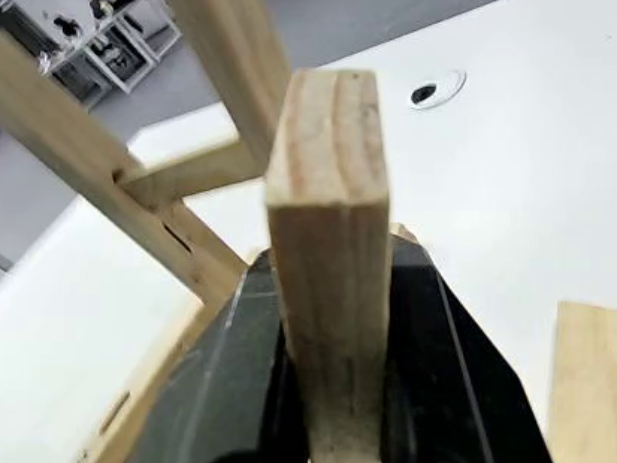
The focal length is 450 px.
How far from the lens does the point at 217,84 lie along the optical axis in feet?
0.606

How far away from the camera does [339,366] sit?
6.3cm

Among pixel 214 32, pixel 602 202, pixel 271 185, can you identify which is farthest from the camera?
pixel 602 202

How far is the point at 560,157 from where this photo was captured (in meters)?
0.277

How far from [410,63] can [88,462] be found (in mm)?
440

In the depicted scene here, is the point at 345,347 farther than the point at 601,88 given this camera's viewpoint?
No

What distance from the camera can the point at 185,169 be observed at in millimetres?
260

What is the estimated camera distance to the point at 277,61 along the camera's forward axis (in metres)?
0.191

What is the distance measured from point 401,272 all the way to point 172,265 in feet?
0.850

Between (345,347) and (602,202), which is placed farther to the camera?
(602,202)

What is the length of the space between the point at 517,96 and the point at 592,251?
0.158 meters

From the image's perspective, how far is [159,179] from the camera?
0.910 feet

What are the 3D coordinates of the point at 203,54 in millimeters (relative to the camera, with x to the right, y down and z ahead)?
(-40, -69, 177)

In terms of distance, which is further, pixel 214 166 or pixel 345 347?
pixel 214 166

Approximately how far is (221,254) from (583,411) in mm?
233

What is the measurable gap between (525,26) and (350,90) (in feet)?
1.315

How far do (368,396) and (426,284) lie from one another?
20mm

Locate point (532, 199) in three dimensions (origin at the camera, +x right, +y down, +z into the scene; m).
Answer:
(0.137, -0.020, 0.270)

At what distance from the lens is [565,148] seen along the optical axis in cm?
27.9

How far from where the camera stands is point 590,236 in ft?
0.765

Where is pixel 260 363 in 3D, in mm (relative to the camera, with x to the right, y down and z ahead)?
(-6, 18, 62)

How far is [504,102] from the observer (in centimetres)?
34.1

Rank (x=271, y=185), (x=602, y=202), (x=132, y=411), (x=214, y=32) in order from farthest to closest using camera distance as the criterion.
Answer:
(x=132, y=411) → (x=602, y=202) → (x=214, y=32) → (x=271, y=185)
